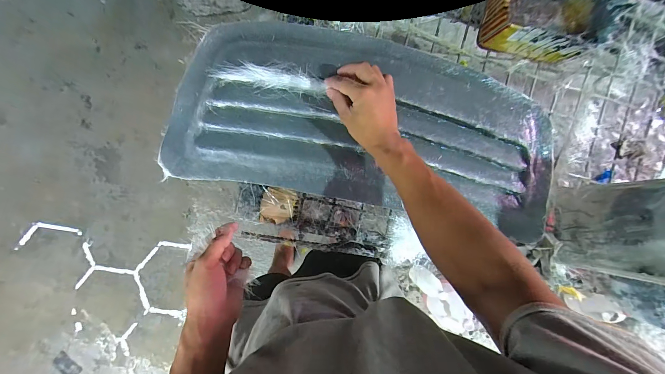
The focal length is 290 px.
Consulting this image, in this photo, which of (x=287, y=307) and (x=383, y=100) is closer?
(x=383, y=100)

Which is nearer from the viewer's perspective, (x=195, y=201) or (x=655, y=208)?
(x=655, y=208)

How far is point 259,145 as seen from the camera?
18.71 inches

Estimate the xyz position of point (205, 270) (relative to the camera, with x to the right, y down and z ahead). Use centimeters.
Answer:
(-15.8, 10.5, 36.1)

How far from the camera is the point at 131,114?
4.109 ft

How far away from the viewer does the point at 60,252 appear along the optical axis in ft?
4.036

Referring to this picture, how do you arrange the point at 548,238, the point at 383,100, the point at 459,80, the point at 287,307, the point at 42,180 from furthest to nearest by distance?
the point at 42,180, the point at 548,238, the point at 459,80, the point at 287,307, the point at 383,100

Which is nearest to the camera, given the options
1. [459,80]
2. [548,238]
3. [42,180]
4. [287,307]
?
[287,307]

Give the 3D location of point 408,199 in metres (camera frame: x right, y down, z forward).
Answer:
(0.102, 0.016, 0.388)

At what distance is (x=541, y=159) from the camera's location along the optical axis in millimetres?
519

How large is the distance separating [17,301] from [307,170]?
1.592 meters

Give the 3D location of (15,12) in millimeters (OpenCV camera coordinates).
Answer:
(-1342, -739, 1222)

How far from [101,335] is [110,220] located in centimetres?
49.6

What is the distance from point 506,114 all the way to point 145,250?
4.629ft

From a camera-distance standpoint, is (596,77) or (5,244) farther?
(5,244)

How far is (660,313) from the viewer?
0.488 meters

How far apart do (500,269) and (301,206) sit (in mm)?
322

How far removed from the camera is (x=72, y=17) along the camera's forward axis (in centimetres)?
123.0

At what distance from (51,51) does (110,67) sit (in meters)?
0.263

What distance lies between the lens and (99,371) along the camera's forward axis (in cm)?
123.5

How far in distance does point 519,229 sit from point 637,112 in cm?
36.5

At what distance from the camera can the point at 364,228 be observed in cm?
54.5

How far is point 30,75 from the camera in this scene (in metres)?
1.240
